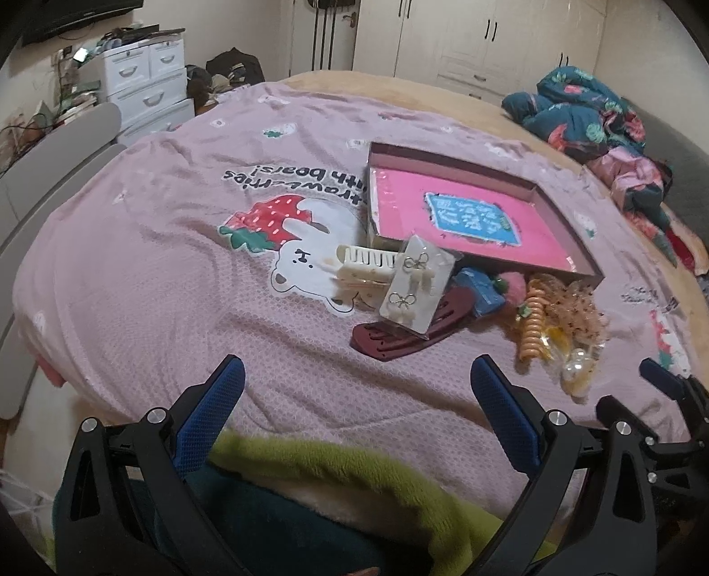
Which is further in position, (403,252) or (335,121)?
(335,121)

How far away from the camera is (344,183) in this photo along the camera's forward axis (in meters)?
0.33

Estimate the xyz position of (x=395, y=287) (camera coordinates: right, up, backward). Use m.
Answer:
(0.029, 0.000, -0.195)

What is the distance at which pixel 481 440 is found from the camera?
6.22 inches

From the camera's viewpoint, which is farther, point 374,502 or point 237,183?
point 237,183

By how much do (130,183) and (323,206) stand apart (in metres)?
0.31

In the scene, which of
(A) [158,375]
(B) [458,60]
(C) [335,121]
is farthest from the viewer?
(B) [458,60]

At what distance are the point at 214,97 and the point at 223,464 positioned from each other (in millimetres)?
1786

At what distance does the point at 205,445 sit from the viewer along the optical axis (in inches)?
2.75

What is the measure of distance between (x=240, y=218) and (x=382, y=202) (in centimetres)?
16.6

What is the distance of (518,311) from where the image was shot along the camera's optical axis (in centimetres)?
20.7

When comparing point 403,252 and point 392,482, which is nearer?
point 392,482

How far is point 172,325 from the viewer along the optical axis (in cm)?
18.2

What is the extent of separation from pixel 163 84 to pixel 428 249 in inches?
61.12

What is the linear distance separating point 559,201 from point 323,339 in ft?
1.70

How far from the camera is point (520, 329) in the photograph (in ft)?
0.69

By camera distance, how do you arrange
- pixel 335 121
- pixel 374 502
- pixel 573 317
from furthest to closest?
pixel 335 121
pixel 573 317
pixel 374 502

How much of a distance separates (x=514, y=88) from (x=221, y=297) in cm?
297.8

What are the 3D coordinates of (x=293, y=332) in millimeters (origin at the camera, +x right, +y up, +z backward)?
(-42, -31, -188)

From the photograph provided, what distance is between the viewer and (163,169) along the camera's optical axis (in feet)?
1.05

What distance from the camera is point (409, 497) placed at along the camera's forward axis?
9.1 cm

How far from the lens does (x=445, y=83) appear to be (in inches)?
77.63

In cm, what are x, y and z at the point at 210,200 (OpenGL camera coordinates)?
(-17.3, 10.4, -29.0)
